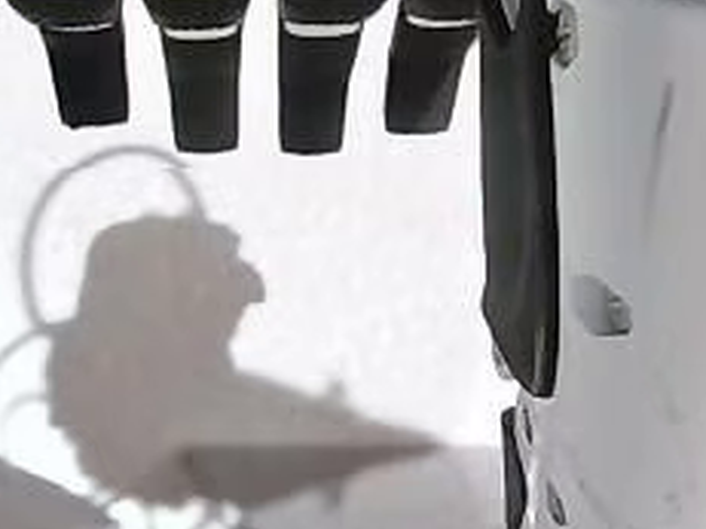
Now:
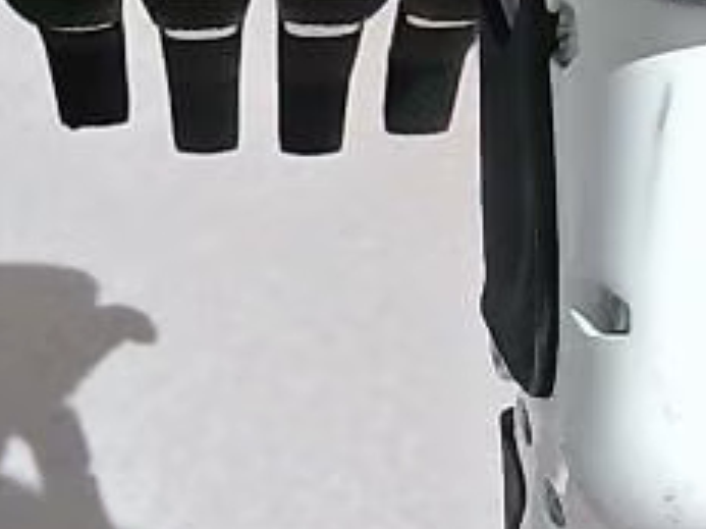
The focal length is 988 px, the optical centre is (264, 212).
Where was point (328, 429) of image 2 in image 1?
[309, 172]
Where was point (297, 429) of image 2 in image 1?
[280, 182]
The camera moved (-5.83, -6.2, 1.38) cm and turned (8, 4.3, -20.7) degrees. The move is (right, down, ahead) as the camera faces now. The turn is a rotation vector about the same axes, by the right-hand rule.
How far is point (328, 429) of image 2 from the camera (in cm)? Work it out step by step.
In image 1: (309, 172)
Lens distortion: small
With the camera's turn undone = (309, 172) rotated by (-8, -4.3, 20.7) degrees = (223, 313)
Disparity in y = 313 − 429 = -116 px
Pixels from centre = 313 − 212 = 101 px
Depth = (focal length × move down − pixels from centre × move ahead) ÷ disparity = (988 × (-6.2) − 101 × 1.38) ÷ (-116) = (-6125.6 − 139.38) ÷ (-116) = -6264.98 ÷ (-116) = 54.0 cm
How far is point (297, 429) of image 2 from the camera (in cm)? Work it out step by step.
In image 1: (280, 182)
Lens distortion: small
With the camera's turn undone = (280, 182) rotated by (-8, -4.3, 20.7) degrees = (192, 312)
Disparity in y = 312 − 429 = -117 px
Pixels from centre = 312 − 212 = 100 px
Depth = (focal length × move down − pixels from centre × move ahead) ÷ disparity = (988 × (-6.2) − 100 × 1.38) ÷ (-117) = (-6125.6 − 138) ÷ (-117) = -6263.6 ÷ (-117) = 53.5 cm
